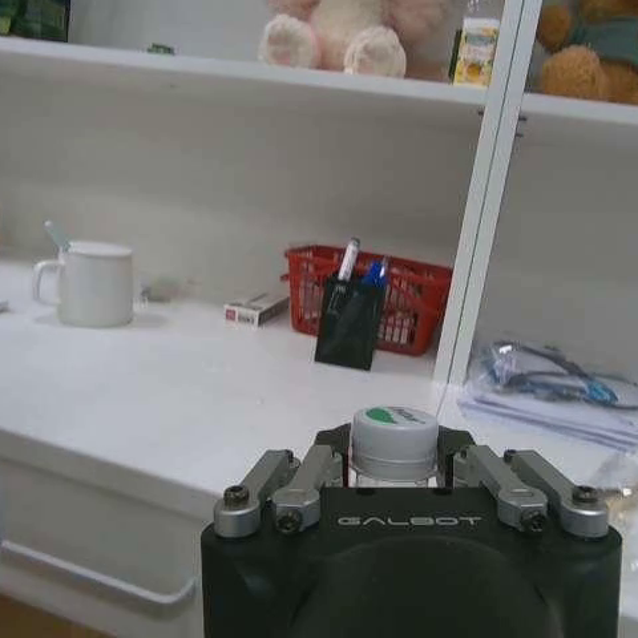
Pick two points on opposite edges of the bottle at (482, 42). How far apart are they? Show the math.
Real size ≈ 4.3 cm
Endpoints: (460, 39), (496, 45)
Size in the image = sqrt((496 - 460)^2 + (45 - 39)^2) = 36 px
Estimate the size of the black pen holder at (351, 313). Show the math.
Real size ≈ 11.0 cm
Endpoints: (342, 366), (357, 279)
Size in the image = sqrt((357 - 342)^2 + (366 - 279)^2) = 88 px
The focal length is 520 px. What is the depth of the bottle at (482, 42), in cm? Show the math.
Distance from the camera = focal length * real size / size in the image = 520 * 4.3 / 36 = 62.1 cm
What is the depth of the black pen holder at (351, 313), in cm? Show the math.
Distance from the camera = focal length * real size / size in the image = 520 * 11.0 / 88 = 65.0 cm
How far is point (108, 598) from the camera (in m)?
0.369
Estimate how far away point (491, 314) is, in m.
0.860
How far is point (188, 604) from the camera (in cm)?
35.7
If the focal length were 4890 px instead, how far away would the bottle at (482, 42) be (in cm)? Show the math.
Distance from the camera = focal length * real size / size in the image = 4890 * 4.3 / 36 = 584.1 cm
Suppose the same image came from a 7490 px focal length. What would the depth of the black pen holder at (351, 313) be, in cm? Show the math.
Distance from the camera = focal length * real size / size in the image = 7490 * 11.0 / 88 = 936.2 cm
